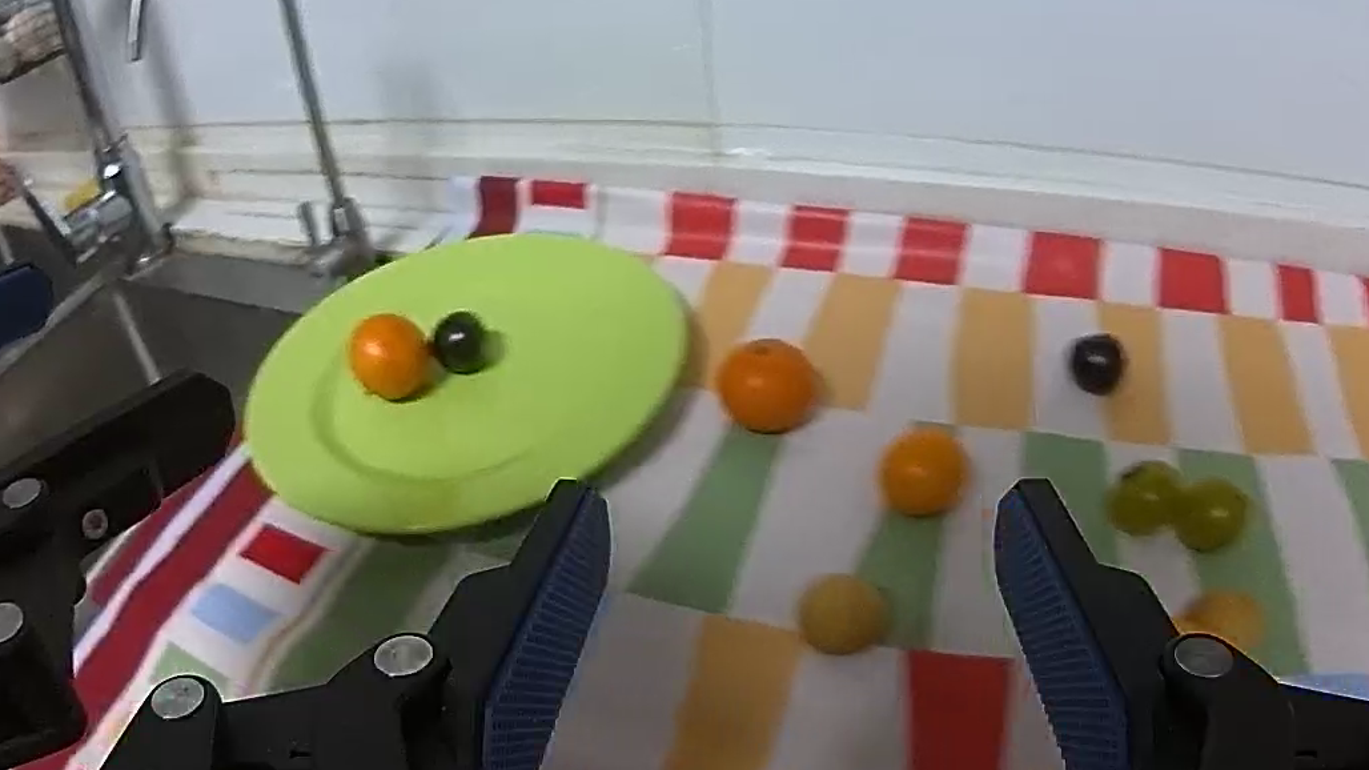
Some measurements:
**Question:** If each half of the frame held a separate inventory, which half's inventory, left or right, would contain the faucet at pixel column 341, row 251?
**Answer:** Left

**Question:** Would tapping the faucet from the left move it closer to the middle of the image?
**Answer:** Yes

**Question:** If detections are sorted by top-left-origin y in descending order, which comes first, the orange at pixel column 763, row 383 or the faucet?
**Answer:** The orange

